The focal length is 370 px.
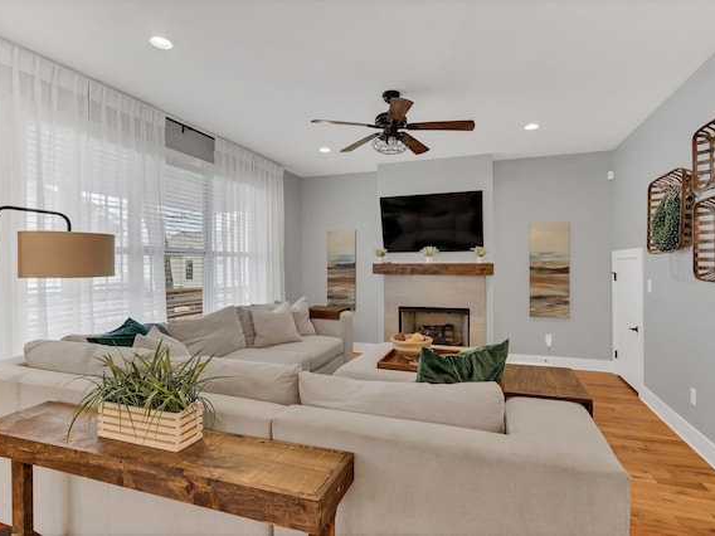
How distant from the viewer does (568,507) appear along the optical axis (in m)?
1.06

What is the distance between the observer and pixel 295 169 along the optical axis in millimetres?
5485

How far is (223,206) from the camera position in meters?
4.31

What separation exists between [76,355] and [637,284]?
4605mm

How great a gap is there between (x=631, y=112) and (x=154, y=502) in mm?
4466

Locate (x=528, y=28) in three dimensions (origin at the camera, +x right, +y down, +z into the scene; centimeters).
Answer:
(101, -142, 219)

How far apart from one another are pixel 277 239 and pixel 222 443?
394 cm

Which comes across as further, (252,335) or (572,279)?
(572,279)

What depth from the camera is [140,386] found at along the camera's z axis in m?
1.41

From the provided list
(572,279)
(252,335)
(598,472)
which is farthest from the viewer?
(572,279)

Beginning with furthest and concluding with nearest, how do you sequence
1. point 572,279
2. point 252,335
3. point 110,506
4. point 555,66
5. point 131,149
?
point 572,279, point 252,335, point 131,149, point 555,66, point 110,506

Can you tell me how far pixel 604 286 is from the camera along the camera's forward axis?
179 inches

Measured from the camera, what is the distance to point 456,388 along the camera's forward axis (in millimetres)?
1395

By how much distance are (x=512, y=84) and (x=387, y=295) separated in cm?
302

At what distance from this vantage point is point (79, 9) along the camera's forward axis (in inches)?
82.5

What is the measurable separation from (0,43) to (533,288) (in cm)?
540

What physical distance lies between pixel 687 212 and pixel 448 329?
9.36ft

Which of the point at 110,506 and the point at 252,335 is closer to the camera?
the point at 110,506

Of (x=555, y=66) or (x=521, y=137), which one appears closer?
(x=555, y=66)

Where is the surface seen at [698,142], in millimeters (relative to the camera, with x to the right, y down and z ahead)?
(2360, -867, 2549)

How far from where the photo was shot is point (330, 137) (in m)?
4.09

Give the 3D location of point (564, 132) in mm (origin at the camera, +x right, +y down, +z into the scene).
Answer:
(2198, -1435, 3932)

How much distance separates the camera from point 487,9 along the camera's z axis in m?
2.05
